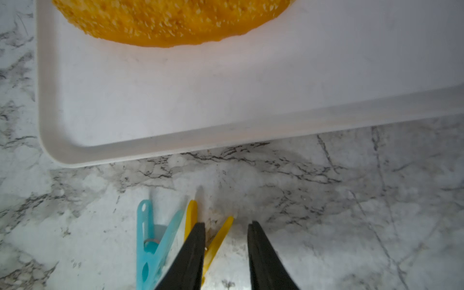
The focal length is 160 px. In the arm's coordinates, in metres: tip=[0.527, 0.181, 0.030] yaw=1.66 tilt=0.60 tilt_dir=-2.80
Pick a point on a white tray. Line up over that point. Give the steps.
White tray: at (344, 64)
Where the gripper would land: (229, 226)
Error right in the picture ≈ 0.071 m
Error up in the picture ≈ 0.095 m
Picture right, in the arm's axes = (cos(yaw), sin(yaw)) = (cos(1.66), sin(1.66)) = (-0.089, 0.996)
Picture up, in the arm's axes = (-sin(yaw), cos(yaw)) = (-0.996, -0.089)
Move = error right * picture right + error up * picture up = 0.071 * (-0.089, 0.996) + 0.095 * (-0.996, -0.089) = (-0.101, 0.062) m
Target = tip + move = (0.527, 0.181) + (-0.101, 0.062) = (0.426, 0.243) m
Distance to move = sqrt((-0.101)^2 + 0.062^2) = 0.119 m
Already lined up (within 0.02 m)? 0.119 >= 0.02, so no
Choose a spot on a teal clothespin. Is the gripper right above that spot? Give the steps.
Teal clothespin: at (152, 249)
Where the gripper would land: (229, 226)
Error right in the picture ≈ -0.051 m
Error up in the picture ≈ -0.016 m
Picture right, in the arm's axes = (cos(yaw), sin(yaw)) = (cos(1.66), sin(1.66)) = (-0.089, 0.996)
Picture up, in the arm's axes = (-sin(yaw), cos(yaw)) = (-0.996, -0.089)
Move = error right * picture right + error up * picture up = -0.051 * (-0.089, 0.996) + (-0.016) * (-0.996, -0.089) = (0.020, -0.049) m
Target = tip + move = (0.527, 0.181) + (0.020, -0.049) = (0.547, 0.132) m
Distance to move = sqrt(0.020^2 + (-0.049)^2) = 0.053 m
Lined up (within 0.02 m)? 0.053 >= 0.02, so no
